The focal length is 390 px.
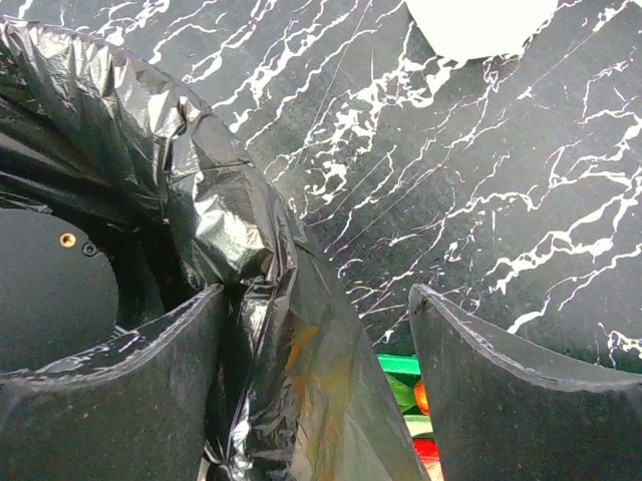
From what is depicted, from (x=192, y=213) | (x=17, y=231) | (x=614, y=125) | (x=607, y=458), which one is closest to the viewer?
(x=607, y=458)

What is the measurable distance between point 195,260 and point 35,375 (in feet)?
0.245

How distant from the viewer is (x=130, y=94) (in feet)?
0.476

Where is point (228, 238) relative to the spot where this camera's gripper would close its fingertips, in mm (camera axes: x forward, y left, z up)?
(-17, 31, 21)

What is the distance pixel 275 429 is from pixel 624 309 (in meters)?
0.367

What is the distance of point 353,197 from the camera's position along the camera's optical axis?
15.52 inches

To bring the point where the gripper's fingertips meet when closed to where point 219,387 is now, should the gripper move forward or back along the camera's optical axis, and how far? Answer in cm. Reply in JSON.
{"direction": "back", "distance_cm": 2.3}

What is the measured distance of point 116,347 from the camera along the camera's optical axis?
0.087 m

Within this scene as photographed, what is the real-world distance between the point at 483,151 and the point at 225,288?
32.2 centimetres

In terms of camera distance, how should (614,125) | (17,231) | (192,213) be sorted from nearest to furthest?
(17,231)
(192,213)
(614,125)

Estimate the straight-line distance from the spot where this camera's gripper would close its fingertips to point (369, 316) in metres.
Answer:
0.243

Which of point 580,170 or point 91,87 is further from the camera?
point 580,170

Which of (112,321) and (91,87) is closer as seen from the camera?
(112,321)

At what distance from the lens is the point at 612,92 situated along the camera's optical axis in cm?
36.7

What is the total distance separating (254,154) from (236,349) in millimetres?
317

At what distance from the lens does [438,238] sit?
37.9 cm

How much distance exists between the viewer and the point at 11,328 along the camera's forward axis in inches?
3.99

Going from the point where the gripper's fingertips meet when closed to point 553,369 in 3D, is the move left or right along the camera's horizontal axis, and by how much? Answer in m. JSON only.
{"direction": "right", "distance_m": 0.043}

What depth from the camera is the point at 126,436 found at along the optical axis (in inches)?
2.83

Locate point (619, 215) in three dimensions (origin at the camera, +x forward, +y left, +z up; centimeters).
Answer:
(35.8, -27.1, 2.7)

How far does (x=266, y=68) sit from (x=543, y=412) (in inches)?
16.87

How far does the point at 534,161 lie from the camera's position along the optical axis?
1.221 feet

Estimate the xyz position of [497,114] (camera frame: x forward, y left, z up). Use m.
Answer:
(0.380, -0.168, 0.127)

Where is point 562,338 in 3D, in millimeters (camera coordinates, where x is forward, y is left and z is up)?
(356, -217, -86)

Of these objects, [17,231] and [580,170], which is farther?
[580,170]

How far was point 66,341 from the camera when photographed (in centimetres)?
11.2

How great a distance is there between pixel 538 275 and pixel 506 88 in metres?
0.183
